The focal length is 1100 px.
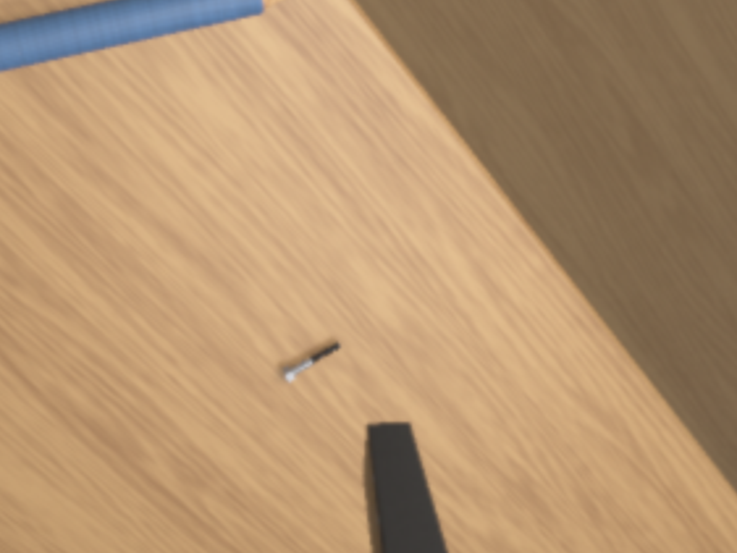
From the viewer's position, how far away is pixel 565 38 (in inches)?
53.23

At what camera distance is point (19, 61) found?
0.36 meters

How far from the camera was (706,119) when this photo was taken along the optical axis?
1.46 meters

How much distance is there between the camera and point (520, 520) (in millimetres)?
518

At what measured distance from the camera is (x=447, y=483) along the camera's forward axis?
1.630 ft

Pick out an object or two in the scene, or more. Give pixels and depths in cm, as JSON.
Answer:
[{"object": "bolt", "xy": [308, 362], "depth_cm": 44.6}, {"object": "marker", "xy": [98, 24], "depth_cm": 35.9}]
